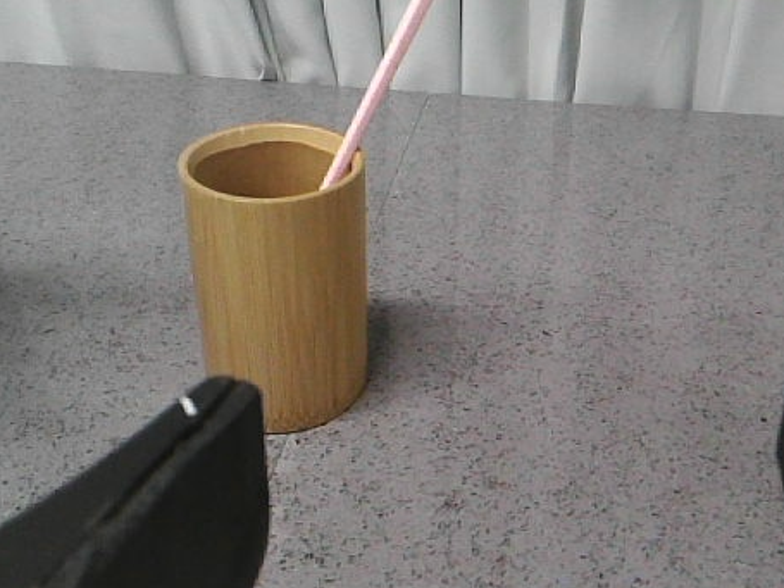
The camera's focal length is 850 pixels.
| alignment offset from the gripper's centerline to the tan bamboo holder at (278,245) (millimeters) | left by 101 / down by 77 |
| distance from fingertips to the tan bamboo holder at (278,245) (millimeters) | 270 |
